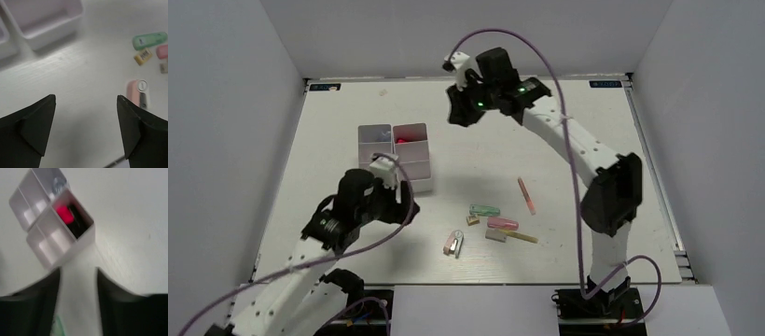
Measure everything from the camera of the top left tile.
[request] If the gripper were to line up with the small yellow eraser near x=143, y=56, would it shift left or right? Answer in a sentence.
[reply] Compared with the jaws, the small yellow eraser near x=143, y=56 is off to the right.
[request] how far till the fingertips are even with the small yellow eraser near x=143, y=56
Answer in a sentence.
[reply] The along-axis distance from the fingertips to the small yellow eraser near x=143, y=56 works out to 144 millimeters.
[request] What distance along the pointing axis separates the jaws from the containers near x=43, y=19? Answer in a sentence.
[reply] In the pointing direction, the distance still to close between the jaws and the containers near x=43, y=19 is 164 millimeters.
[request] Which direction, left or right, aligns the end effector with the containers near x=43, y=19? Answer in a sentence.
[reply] In this image, the containers near x=43, y=19 sits on the gripper's left.
